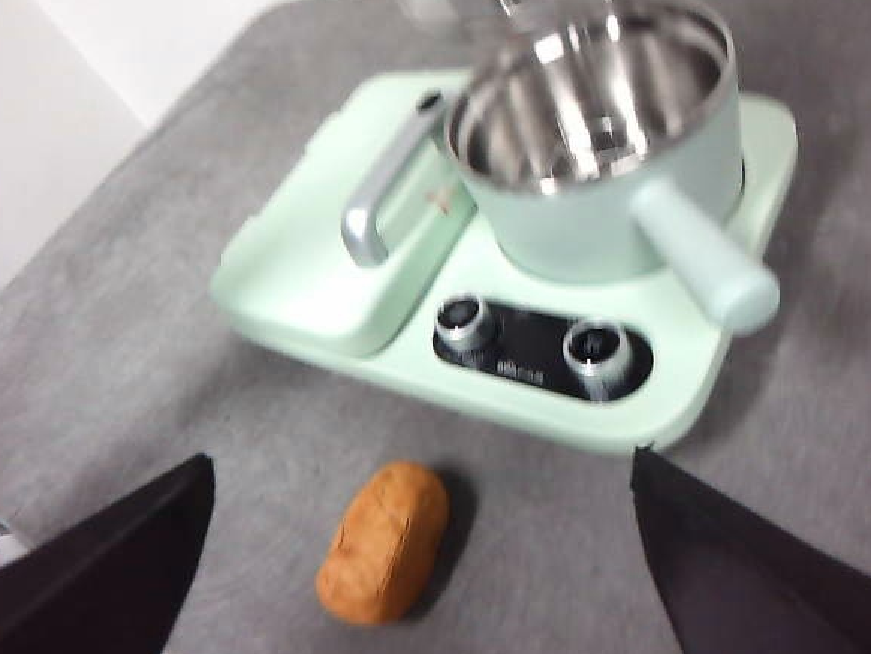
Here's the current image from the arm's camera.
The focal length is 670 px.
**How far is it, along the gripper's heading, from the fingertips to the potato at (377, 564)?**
180 mm

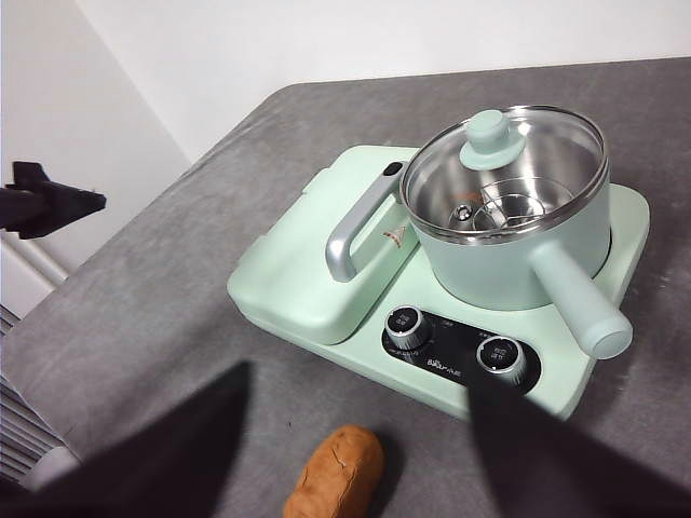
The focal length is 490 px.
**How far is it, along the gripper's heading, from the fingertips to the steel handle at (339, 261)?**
293 mm

